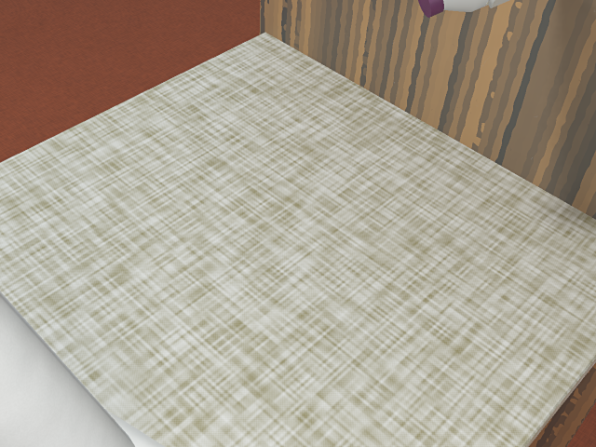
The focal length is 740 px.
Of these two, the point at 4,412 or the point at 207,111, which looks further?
the point at 207,111

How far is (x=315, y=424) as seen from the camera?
2.102ft

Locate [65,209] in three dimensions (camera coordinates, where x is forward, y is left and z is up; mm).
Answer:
(808, 255, 16)

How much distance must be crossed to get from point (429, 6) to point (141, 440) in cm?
46.1

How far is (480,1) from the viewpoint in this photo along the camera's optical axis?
669 millimetres

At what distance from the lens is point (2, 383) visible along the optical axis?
0.248 meters

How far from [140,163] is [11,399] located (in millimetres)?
631

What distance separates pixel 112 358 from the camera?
2.217ft

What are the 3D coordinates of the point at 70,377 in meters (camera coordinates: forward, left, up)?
(0.304, 0.094, -0.063)

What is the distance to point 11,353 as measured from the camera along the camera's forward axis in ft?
0.816

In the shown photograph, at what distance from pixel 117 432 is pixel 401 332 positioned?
1.313ft

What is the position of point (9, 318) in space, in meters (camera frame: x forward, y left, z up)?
(0.250, 0.098, -0.032)

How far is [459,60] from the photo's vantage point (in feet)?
2.836

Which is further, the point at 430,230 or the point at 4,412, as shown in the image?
the point at 430,230

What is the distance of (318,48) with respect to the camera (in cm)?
102.4

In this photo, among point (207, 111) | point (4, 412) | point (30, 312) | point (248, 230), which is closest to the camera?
point (4, 412)

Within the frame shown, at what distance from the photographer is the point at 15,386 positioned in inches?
10.02

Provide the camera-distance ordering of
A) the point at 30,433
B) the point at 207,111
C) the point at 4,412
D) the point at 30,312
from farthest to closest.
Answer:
the point at 207,111 → the point at 30,312 → the point at 30,433 → the point at 4,412

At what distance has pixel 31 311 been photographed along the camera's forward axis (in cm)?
70.8

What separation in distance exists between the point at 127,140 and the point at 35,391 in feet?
2.156

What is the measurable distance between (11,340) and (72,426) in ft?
0.233

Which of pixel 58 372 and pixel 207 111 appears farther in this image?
pixel 207 111
